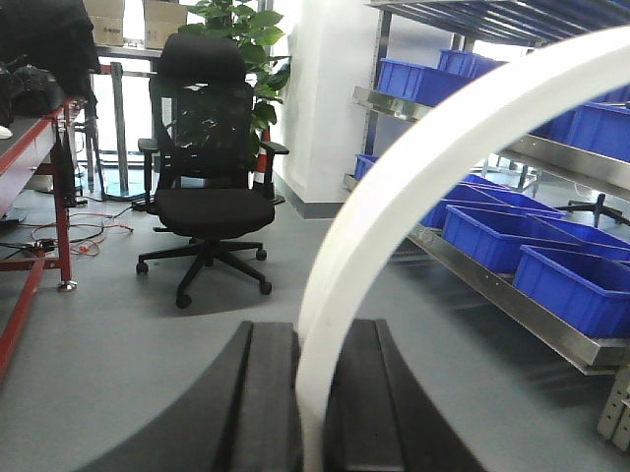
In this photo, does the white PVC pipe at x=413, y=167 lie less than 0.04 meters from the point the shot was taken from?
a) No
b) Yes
a)

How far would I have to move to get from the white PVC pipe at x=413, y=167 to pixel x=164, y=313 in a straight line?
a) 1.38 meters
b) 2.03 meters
b)

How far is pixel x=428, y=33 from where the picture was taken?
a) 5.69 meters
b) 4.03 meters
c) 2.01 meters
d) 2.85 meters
d)

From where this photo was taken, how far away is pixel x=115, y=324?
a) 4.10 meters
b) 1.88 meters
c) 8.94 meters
b)

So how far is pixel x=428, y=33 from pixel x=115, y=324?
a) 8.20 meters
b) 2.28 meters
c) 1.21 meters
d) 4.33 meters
b)

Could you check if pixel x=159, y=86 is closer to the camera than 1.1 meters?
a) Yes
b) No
b)

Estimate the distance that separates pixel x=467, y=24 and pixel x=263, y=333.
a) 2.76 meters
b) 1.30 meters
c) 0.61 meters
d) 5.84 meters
a)

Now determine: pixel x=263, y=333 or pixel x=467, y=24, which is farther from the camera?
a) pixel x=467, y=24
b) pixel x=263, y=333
a)

